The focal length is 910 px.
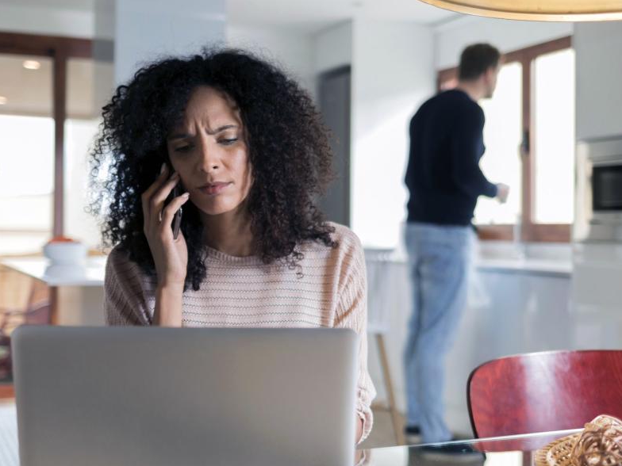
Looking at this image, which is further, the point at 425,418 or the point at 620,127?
the point at 425,418

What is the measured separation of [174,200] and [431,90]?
429 cm

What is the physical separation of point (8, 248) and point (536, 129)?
3.12 metres

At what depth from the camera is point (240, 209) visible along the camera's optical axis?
1752mm

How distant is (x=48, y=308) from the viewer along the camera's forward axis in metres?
5.41

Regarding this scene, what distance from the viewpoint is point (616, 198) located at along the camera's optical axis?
310cm

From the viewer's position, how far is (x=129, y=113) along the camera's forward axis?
1.71 metres

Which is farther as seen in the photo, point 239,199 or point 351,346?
point 239,199

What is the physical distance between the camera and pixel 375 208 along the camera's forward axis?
18.5 ft

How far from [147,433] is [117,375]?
0.06 meters

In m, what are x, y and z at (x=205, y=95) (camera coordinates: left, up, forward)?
(0.19, 0.25, 1.70)

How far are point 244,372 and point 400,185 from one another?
494 centimetres

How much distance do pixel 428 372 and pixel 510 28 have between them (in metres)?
2.16

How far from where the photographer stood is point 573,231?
3279 mm

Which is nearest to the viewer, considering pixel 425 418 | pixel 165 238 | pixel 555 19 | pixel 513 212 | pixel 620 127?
pixel 555 19

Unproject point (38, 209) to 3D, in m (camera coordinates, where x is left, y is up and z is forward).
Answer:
(1.63, 0.14, 5.46)

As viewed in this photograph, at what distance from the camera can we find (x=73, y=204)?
5476 mm

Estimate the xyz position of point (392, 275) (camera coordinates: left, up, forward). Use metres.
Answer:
(-0.43, -0.22, 4.78)

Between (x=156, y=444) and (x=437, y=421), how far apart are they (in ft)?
10.1

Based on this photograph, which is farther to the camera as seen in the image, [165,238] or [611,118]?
[611,118]

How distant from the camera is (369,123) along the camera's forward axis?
555 cm

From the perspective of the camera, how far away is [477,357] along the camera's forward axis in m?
4.09

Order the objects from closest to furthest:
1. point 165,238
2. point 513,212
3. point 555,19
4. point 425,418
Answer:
point 555,19
point 165,238
point 425,418
point 513,212
